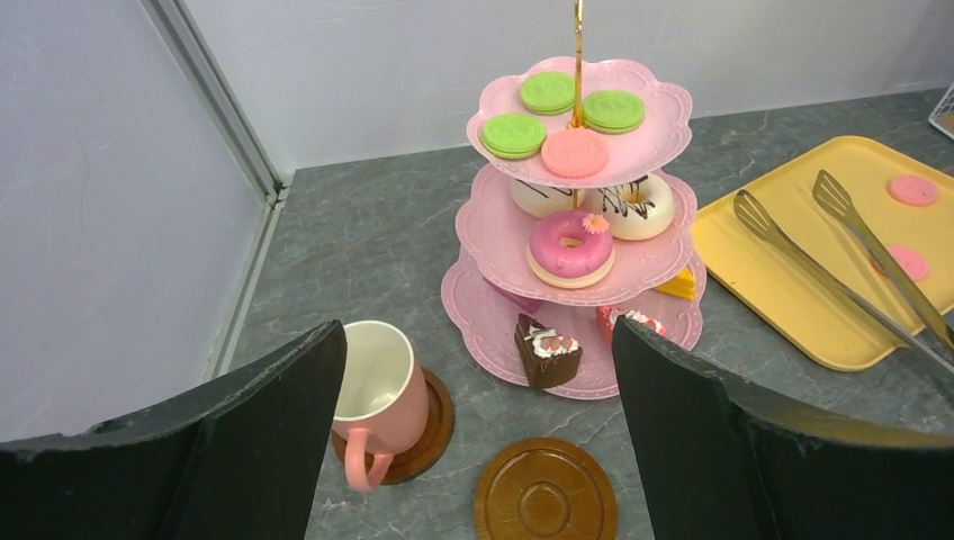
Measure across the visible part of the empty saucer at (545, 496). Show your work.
Physical size ≈ 10.5 cm
Opposite edges: (476, 488), (611, 488)
Size in pixels = 611 - 476 = 135 px
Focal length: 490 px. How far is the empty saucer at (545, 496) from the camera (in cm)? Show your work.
Distance = focal length · physical size / size in pixels = 490 · 10.5 / 135 = 38.1 cm
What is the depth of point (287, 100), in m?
0.647
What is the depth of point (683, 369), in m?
0.099
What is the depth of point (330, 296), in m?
0.548
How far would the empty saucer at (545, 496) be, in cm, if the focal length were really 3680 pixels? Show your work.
Distance = focal length · physical size / size in pixels = 3680 · 10.5 / 135 = 286.2 cm
